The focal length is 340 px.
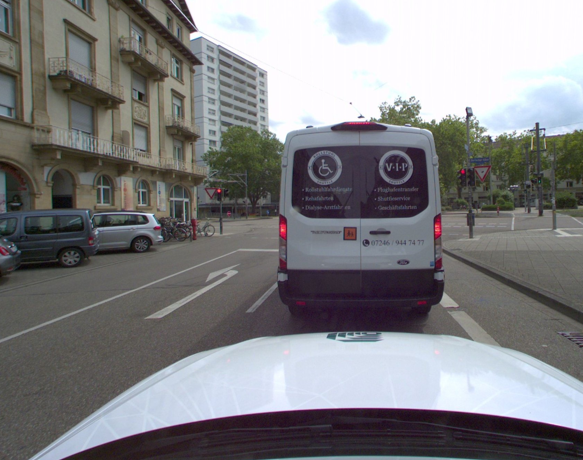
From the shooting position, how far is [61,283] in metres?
9.73

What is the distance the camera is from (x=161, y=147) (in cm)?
2760

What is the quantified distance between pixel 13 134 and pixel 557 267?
2078cm

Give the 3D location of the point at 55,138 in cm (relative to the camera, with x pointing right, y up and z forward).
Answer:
(-1133, 455, 1859)

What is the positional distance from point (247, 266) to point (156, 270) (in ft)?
8.92

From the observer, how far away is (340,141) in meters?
3.86

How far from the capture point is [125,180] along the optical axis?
23.6 metres

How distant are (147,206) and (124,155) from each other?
4.26m

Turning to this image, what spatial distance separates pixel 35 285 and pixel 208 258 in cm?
426

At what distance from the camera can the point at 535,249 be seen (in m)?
8.50

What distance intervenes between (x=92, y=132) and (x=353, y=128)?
21.5 m

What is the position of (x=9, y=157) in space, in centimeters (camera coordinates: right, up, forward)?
(-1175, 317, 1653)

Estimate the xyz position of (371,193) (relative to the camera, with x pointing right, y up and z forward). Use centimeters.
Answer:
(96, 42, 381)

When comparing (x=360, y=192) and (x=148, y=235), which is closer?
(x=360, y=192)

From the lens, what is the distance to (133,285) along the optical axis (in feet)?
27.4

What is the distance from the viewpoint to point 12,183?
60.9ft

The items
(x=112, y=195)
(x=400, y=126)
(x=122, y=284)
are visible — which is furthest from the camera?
(x=112, y=195)

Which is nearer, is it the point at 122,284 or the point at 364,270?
the point at 364,270

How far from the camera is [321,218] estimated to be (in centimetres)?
392

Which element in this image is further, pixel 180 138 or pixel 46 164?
pixel 180 138

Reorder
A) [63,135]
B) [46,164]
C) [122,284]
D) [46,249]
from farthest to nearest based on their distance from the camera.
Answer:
[63,135] → [46,164] → [46,249] → [122,284]

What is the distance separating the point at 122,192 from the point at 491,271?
22411 mm

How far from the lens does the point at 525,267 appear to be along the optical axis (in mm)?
6546
